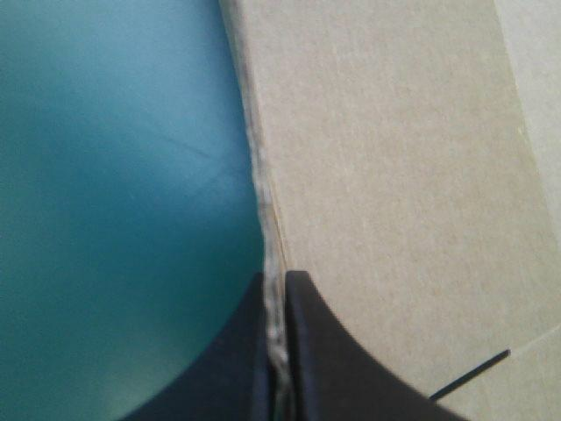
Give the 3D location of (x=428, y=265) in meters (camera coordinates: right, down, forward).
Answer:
(0.084, 0.043, 0.242)

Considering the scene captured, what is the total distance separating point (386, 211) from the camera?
0.241 metres

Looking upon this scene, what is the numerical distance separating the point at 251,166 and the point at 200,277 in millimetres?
67

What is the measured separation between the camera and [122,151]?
0.237 meters

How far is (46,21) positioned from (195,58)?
81 mm

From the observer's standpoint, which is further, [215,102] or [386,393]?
[215,102]

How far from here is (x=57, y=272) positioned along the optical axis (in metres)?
0.231

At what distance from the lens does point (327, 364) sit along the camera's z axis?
0.073m

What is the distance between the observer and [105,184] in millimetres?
236

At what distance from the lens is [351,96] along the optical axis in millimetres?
245

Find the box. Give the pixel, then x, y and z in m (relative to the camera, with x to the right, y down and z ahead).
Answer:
(394, 175), at (0.066, -0.007, 0.244)

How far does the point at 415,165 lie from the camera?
0.247 meters

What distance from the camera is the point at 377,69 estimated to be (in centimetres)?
24.8

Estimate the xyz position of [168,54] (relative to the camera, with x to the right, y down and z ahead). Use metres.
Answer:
(-0.060, -0.074, 0.242)

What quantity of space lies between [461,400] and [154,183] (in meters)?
0.206

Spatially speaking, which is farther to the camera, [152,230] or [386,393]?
[152,230]

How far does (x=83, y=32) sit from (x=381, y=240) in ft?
0.653
